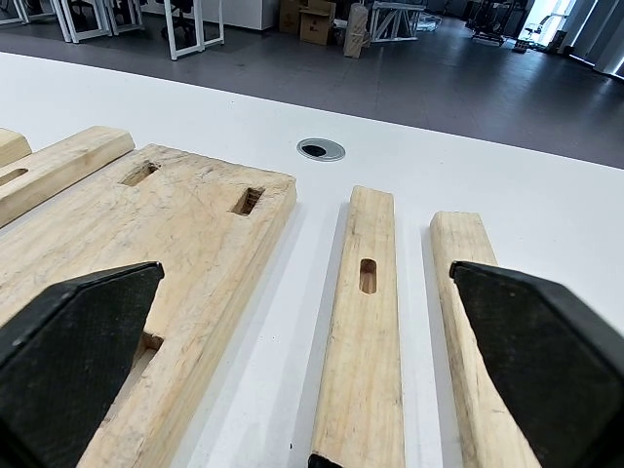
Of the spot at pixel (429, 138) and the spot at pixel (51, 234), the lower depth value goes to the spot at pixel (51, 234).
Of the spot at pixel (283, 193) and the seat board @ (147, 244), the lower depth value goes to the seat board @ (147, 244).
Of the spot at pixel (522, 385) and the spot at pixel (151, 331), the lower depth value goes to the spot at pixel (522, 385).
